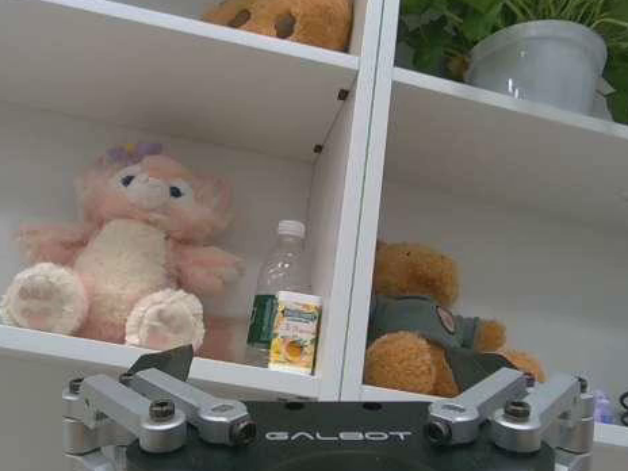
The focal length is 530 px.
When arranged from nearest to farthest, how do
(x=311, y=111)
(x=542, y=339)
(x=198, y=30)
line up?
(x=198, y=30) < (x=311, y=111) < (x=542, y=339)

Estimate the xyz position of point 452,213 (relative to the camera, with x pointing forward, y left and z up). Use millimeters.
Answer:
(812, -210, 34)

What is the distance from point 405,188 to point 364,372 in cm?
36.5

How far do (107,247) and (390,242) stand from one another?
39.6 cm

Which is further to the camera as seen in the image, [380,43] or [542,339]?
[542,339]

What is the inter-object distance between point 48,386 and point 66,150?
31.4 centimetres

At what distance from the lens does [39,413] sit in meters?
0.621

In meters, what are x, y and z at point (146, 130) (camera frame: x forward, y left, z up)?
(0.746, 0.239, 0.150)

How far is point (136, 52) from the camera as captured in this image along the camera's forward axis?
581 mm

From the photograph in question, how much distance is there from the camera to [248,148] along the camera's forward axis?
76.7cm

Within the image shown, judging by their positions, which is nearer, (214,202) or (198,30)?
(198,30)

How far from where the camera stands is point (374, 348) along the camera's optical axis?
519 mm

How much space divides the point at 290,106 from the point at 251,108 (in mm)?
53

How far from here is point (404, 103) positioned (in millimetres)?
618

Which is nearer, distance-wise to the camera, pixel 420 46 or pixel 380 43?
pixel 380 43

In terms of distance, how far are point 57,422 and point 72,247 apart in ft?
0.739

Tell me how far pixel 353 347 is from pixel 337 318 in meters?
0.030

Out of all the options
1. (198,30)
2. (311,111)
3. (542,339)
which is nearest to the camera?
(198,30)

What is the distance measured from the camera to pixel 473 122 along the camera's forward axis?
0.636 m

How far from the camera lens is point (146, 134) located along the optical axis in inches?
29.51

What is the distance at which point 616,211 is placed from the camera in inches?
31.85

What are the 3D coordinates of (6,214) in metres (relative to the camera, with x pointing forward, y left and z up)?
(0.674, 0.403, 0.027)

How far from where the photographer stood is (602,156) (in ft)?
2.194
